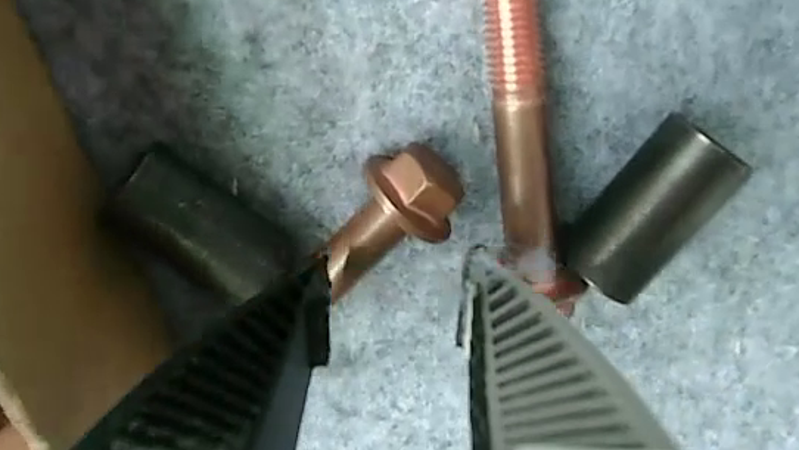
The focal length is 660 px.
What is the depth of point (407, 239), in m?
0.137
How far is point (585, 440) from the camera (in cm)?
8.2
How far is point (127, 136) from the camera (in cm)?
12.6
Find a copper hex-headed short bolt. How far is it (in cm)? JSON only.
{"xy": [404, 198], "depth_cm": 11.7}
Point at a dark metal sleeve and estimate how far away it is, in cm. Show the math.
Pixel: (190, 227)
Edge pixels: (128, 178), (276, 281)
Size in the image = sqrt((276 - 128)^2 + (281 - 178)^2) = 180 px
Real size: about 3.2 cm
Distance = focal length * real size / size in the image = 660 * 3.2 / 180 = 11.7 cm
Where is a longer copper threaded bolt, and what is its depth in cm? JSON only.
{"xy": [513, 87], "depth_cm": 11.5}
